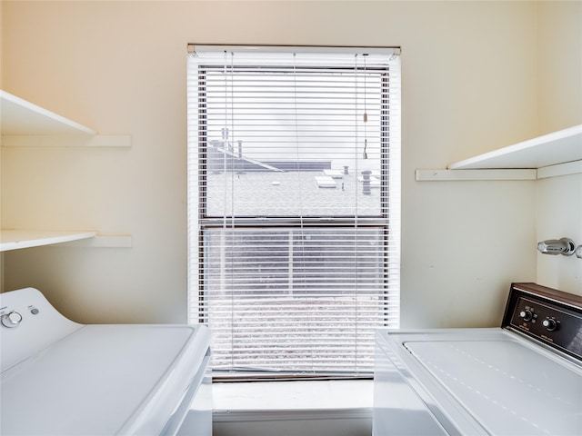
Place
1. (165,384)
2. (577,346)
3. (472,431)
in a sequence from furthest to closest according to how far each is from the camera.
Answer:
(577,346) > (165,384) > (472,431)

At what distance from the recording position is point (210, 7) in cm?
135

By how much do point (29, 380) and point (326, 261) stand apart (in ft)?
3.82

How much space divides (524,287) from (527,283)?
4.6 inches

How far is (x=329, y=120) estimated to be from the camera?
4.65ft

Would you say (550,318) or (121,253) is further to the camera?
(121,253)

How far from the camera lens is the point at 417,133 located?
140cm

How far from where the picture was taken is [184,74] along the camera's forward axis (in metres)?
1.36

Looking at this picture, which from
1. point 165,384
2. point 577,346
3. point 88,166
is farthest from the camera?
point 88,166

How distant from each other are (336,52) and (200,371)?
1.50 m

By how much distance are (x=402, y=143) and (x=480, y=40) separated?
0.63 meters

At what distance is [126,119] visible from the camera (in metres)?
1.36

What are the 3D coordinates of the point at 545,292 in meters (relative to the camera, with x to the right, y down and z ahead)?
(1.06, 0.31, 1.19)

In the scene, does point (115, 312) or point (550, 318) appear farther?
point (115, 312)

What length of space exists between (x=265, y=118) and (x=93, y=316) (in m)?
1.27

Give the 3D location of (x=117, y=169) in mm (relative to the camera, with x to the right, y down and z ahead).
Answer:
(-829, -233, 1361)

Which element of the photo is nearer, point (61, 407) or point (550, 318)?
point (61, 407)

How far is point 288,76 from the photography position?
140cm

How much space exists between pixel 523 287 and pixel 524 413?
0.72m

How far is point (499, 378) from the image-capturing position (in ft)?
2.94

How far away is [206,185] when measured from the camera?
1426 millimetres

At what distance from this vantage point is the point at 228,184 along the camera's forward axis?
1.41 m

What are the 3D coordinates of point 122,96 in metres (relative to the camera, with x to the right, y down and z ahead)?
(-0.80, -0.58, 1.36)
